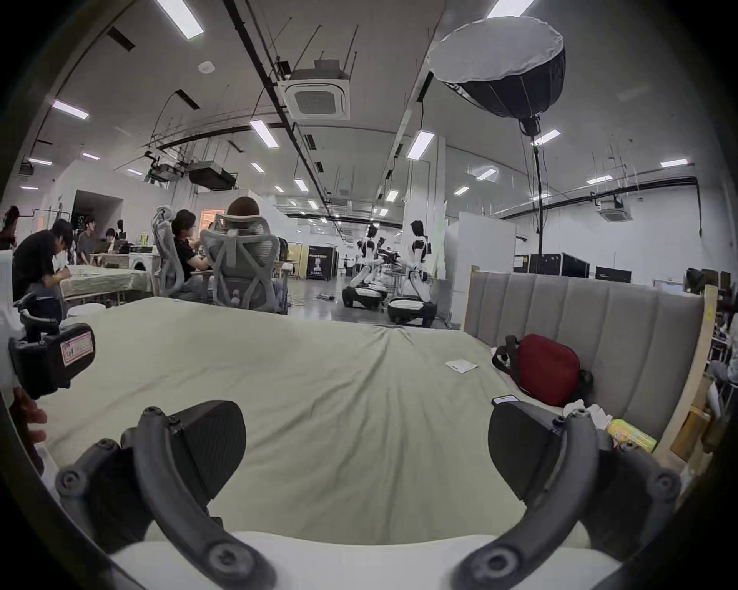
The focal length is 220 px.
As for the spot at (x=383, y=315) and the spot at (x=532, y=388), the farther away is the spot at (x=383, y=315).
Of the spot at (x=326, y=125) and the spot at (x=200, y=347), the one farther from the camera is the spot at (x=326, y=125).
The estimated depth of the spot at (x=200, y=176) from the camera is 467.3 centimetres.
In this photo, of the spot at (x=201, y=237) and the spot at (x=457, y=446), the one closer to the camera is the spot at (x=457, y=446).
